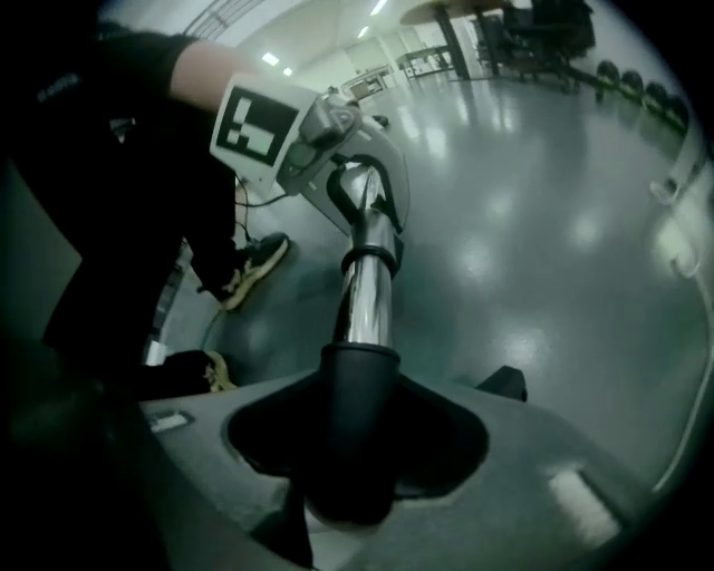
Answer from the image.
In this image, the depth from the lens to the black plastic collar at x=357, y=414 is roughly 82 mm.
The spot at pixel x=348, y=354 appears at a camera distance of 92 mm.
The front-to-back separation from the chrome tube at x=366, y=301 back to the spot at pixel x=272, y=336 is 247 mm.
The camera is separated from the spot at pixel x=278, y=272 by 468 mm.
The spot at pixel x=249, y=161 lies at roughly 106 mm from the camera.
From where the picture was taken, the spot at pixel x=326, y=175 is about 163 mm away.
